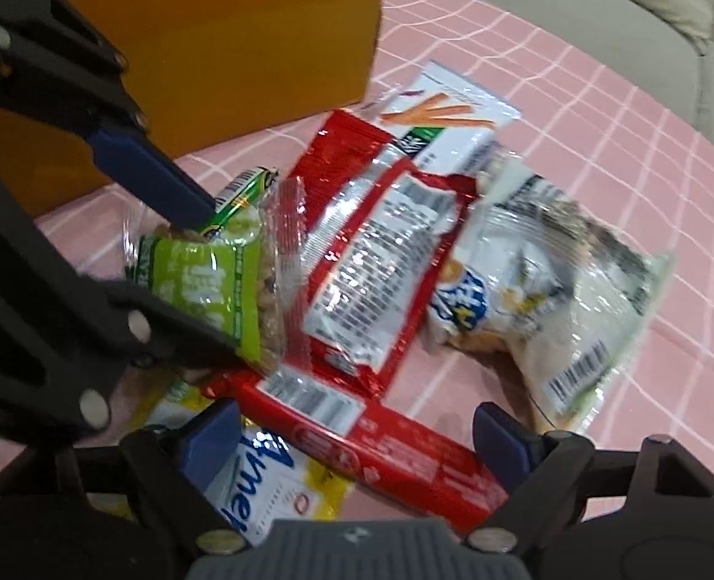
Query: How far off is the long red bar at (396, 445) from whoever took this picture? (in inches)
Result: 5.8 inches
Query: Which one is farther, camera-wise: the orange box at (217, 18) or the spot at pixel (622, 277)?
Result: the orange box at (217, 18)
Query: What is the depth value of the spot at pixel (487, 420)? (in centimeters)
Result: 12.1 centimeters
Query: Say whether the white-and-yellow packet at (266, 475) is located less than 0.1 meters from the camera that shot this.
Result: no
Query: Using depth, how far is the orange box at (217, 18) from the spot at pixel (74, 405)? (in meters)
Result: 0.190 meters
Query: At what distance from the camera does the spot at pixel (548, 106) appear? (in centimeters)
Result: 31.4 centimeters
